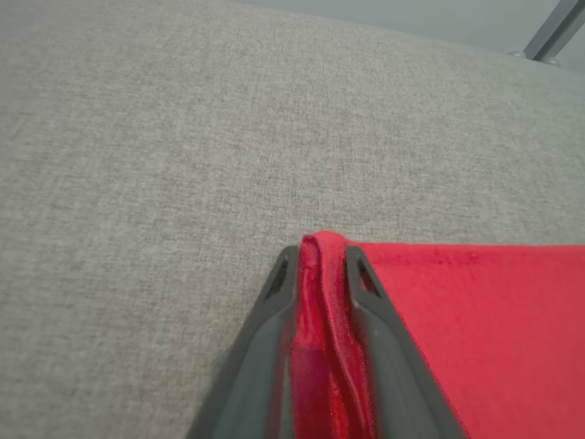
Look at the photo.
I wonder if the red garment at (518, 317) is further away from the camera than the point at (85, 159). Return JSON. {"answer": false}
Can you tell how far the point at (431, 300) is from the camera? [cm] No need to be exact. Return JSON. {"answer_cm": 10}
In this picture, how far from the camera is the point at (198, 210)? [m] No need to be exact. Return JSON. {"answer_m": 0.11}
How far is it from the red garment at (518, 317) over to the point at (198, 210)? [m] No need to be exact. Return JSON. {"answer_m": 0.12}
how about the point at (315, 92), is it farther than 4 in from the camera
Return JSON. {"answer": true}
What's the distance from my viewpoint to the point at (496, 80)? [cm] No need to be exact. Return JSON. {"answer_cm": 18}
